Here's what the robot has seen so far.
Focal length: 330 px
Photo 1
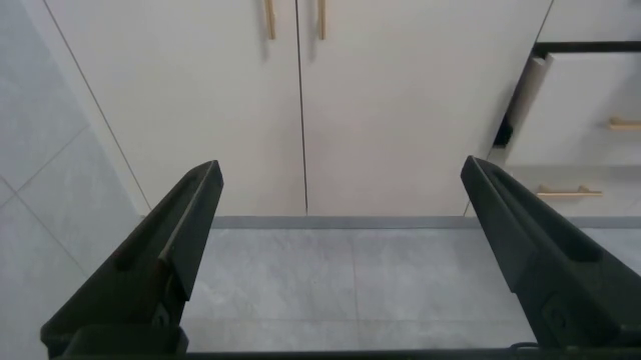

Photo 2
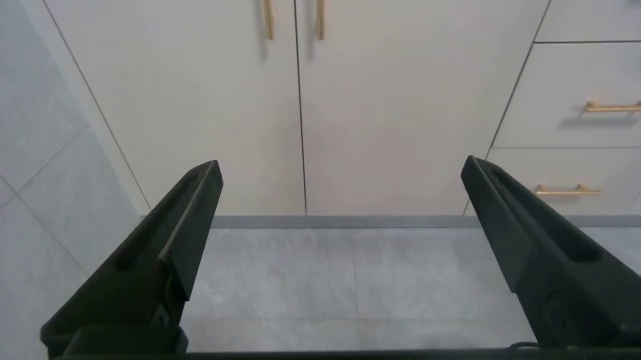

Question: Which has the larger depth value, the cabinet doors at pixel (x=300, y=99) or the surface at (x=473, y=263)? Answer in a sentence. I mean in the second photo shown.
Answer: My answer is the surface at (x=473, y=263).

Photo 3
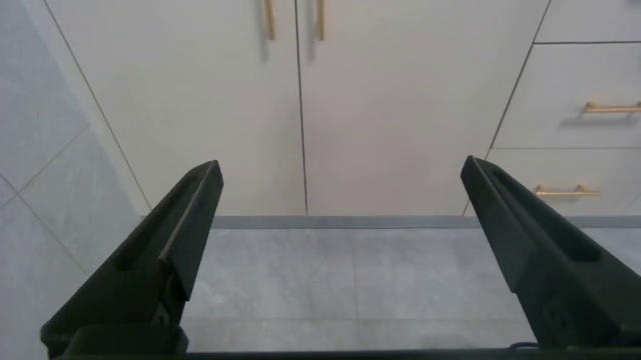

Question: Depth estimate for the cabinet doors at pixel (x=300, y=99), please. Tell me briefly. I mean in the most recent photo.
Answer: Depth: 62.6 centimeters.

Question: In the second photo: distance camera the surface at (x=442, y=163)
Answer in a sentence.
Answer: I'd estimate 74.2 centimeters.

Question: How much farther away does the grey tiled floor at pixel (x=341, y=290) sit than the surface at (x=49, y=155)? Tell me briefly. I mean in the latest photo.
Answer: Close to 29.1 centimeters.

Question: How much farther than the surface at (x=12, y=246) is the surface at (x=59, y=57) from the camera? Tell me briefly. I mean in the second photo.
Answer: Approximately 7.4 centimeters.

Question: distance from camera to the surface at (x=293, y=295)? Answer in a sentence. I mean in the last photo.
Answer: I'd say 82.9 centimeters.

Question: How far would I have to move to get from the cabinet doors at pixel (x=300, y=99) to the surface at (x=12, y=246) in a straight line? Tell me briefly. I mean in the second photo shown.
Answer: Best guess: 52.0 centimeters.

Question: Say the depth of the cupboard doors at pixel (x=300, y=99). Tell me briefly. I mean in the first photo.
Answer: Depth: 62.2 centimeters.

